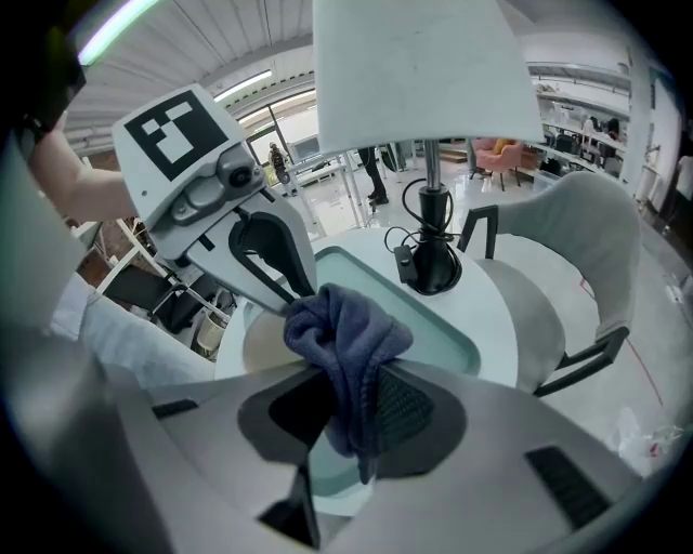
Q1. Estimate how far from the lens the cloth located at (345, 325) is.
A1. The depth is 98 millimeters.

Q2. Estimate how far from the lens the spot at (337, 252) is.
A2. The depth is 356 millimeters.

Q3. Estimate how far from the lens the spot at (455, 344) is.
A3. The depth is 167 millimeters.

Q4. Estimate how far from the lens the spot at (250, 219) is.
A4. The depth is 118 millimeters.

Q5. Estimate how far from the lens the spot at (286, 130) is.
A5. The depth is 3119 millimeters.

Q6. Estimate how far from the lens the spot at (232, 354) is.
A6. The depth is 239 millimeters.

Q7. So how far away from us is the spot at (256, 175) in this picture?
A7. Roughly 107 millimeters from the viewpoint.

